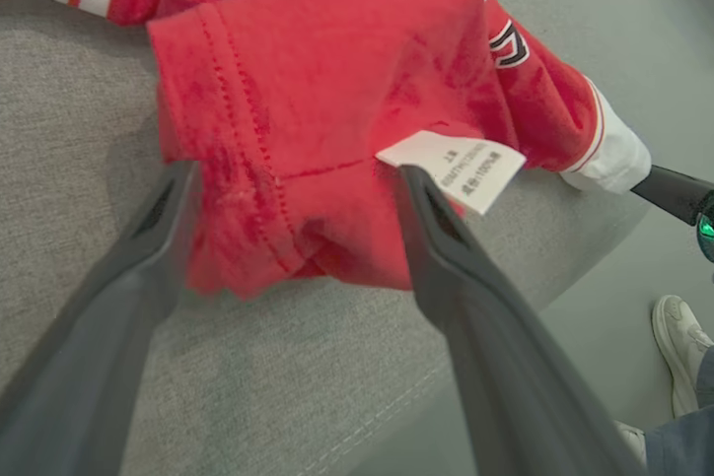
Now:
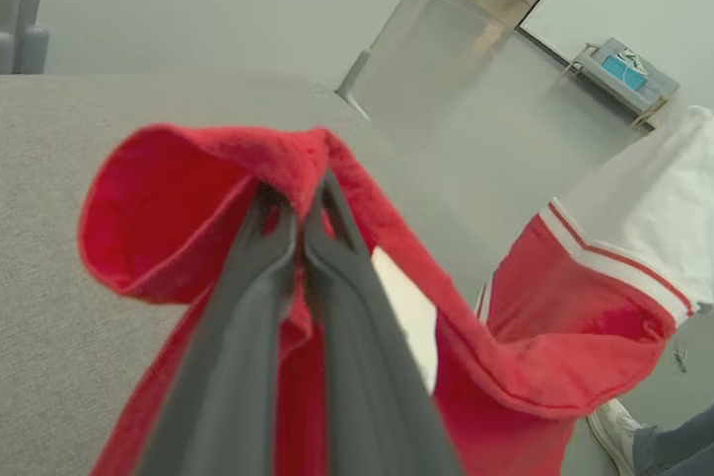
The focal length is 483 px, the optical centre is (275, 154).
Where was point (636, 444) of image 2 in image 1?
[706, 360]
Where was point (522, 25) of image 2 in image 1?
out of view
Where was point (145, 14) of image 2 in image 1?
out of view
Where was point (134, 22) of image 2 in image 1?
out of view
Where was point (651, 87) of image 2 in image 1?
out of view
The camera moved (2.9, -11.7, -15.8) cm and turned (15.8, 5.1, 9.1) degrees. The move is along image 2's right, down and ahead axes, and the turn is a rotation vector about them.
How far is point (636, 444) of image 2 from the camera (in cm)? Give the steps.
In image 1: (706, 360)
Lens distortion: too large to triangulate
Depth ≈ 90.4 cm
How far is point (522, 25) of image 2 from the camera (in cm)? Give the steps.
In image 1: out of view, so can't triangulate
Depth ≈ 371.5 cm
